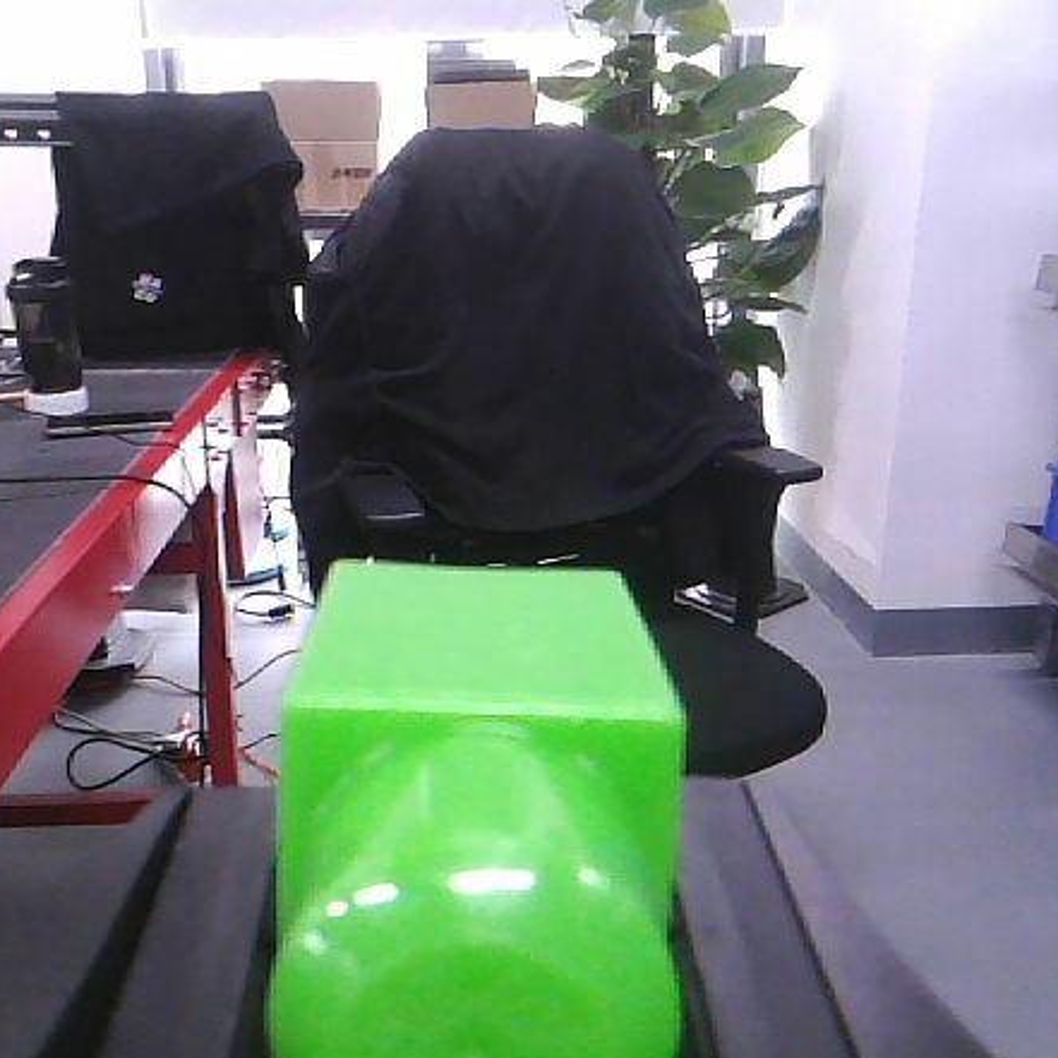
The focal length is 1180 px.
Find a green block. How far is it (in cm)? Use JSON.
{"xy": [476, 994], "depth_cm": 7.7}
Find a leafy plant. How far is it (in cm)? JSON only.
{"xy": [704, 125], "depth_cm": 266.4}
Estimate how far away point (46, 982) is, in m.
0.079
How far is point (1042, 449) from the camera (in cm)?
233.3
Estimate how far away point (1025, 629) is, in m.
2.457
